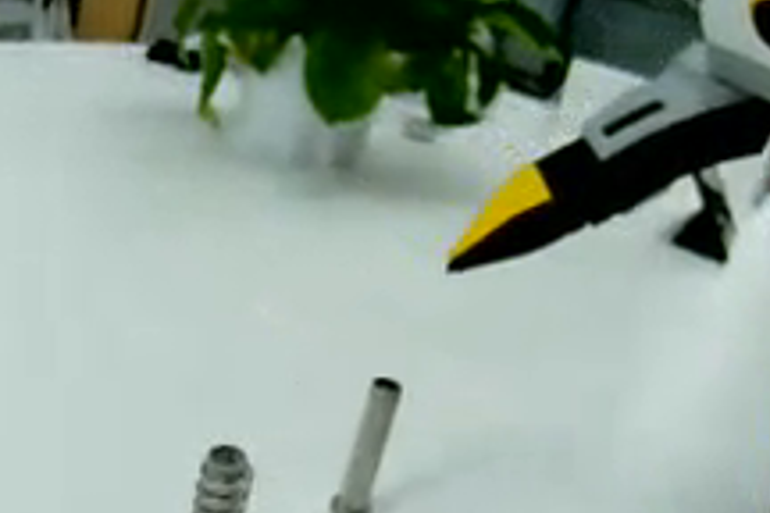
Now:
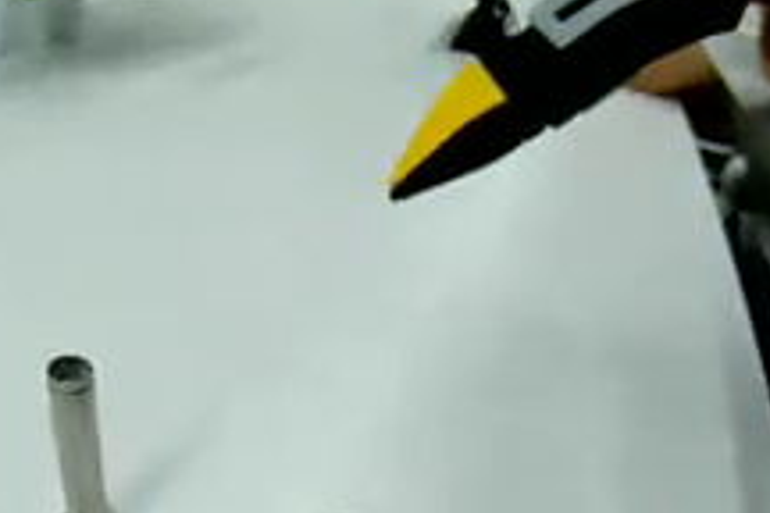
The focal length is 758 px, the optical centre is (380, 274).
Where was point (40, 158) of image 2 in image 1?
[327, 258]
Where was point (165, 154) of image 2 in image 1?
[428, 280]
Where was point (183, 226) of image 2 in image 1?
[439, 335]
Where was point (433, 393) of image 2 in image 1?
[610, 490]
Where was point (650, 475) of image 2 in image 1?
out of view
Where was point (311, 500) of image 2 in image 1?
out of view
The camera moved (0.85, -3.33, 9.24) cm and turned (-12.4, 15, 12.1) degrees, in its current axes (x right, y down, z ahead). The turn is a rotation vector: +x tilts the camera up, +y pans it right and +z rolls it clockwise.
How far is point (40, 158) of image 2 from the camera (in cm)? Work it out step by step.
In image 1: (327, 258)
Lens distortion: too large to triangulate
Depth ~ 38.9 cm
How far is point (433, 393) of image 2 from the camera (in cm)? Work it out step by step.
In image 1: (610, 490)
Lens distortion: too large to triangulate
Depth ~ 27.6 cm
